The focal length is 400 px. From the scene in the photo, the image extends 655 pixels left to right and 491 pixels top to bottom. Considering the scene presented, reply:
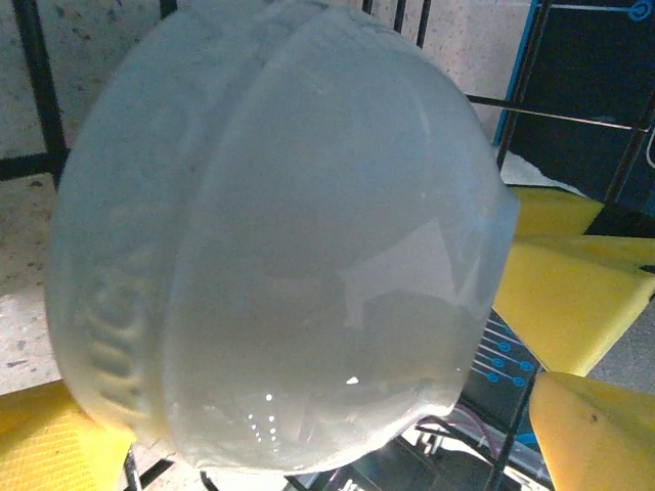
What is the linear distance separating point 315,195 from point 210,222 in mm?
16

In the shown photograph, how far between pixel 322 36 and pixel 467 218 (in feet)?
0.132

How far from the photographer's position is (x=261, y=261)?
0.198ft

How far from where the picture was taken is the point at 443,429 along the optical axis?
403 millimetres

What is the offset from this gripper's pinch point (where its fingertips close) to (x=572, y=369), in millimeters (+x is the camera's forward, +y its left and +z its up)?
(6, -60, 3)

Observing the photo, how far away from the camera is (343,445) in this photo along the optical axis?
0.252ft

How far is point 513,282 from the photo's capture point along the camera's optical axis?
0.106 m

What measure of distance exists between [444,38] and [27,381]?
0.272m

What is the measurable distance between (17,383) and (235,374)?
0.082m

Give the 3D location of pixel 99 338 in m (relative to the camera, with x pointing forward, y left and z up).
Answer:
(0.062, 0.036, -0.015)

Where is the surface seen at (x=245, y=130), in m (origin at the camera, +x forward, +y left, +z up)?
(0.057, 0.012, 0.016)

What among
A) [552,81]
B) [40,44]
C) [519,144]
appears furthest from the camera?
[519,144]

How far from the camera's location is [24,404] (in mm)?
72

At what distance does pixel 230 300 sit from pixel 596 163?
0.531 m

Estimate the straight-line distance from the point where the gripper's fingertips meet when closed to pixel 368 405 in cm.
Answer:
2.2

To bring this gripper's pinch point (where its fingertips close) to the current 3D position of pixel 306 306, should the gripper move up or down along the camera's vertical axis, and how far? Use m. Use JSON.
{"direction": "up", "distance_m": 0.025}

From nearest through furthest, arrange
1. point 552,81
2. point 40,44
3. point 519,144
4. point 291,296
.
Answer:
1. point 291,296
2. point 40,44
3. point 552,81
4. point 519,144

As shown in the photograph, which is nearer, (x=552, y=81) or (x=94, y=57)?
(x=94, y=57)

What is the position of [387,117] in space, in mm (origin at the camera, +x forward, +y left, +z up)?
(65, -10, 21)

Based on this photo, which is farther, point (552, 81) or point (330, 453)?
point (552, 81)

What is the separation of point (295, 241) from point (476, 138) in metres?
0.042

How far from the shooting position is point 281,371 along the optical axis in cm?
6.6

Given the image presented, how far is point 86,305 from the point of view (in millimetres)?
61

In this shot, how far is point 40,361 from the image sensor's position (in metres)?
0.109

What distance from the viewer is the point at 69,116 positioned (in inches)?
3.66

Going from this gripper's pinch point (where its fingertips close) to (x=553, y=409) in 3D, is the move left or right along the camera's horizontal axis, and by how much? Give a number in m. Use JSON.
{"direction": "right", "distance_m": 0.046}

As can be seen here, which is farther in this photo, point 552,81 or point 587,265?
point 552,81
